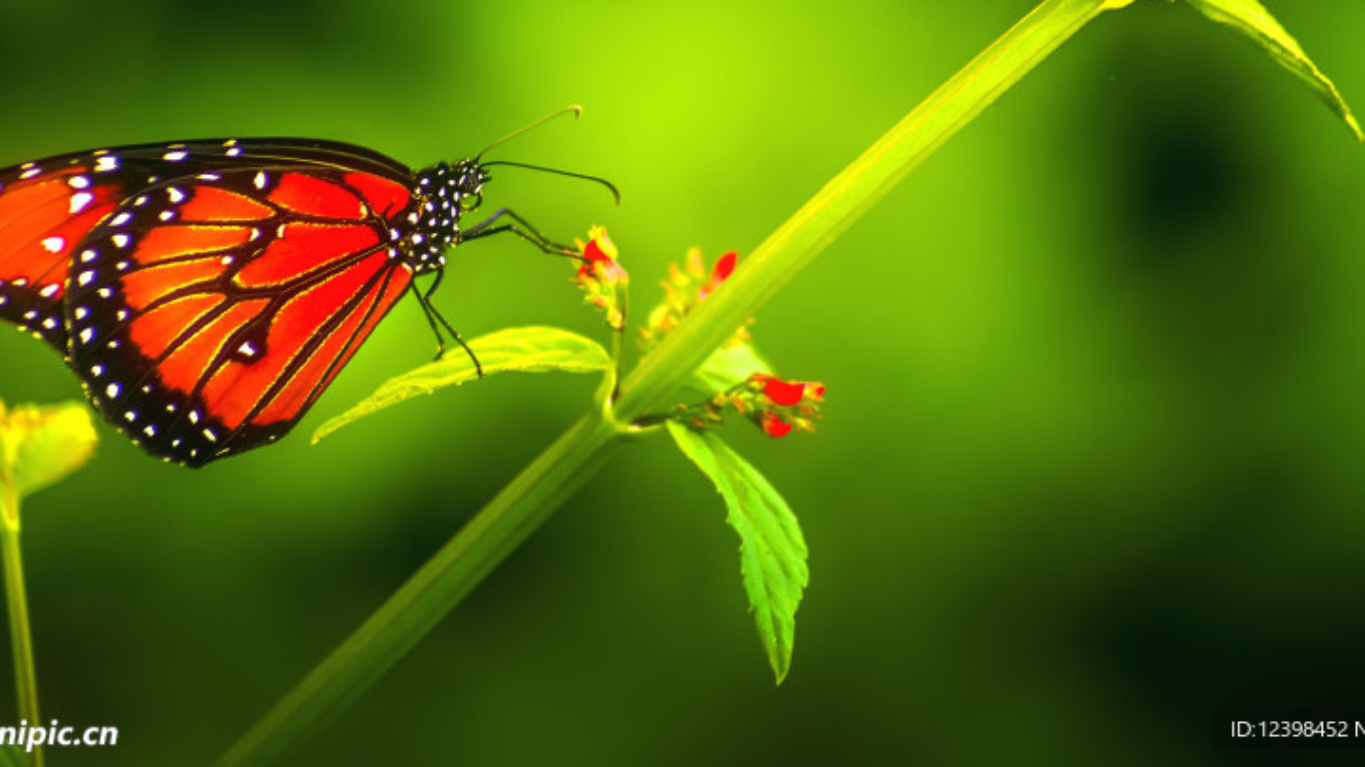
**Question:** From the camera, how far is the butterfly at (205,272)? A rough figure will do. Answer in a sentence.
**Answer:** The range from the camera to the butterfly at (205,272) is 15 cm.

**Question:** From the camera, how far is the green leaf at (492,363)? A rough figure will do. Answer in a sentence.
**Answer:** The range from the camera to the green leaf at (492,363) is 11 cm.

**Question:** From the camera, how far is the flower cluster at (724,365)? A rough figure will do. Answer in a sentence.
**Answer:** The range from the camera to the flower cluster at (724,365) is 12 cm.

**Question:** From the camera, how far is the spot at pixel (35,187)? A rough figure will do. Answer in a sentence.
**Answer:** The range from the camera to the spot at pixel (35,187) is 14 cm.

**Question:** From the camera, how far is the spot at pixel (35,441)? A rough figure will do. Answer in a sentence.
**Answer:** The range from the camera to the spot at pixel (35,441) is 12 cm.

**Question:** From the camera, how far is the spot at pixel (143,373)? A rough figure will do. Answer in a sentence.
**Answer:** The range from the camera to the spot at pixel (143,373) is 15 cm.

